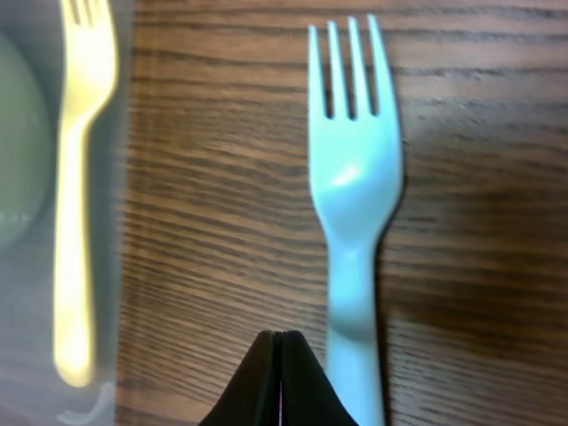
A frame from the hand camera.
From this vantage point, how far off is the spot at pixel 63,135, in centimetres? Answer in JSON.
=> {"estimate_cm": 13.2}
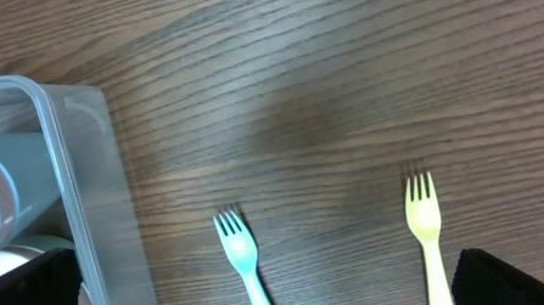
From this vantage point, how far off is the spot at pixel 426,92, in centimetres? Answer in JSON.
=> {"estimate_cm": 29.3}
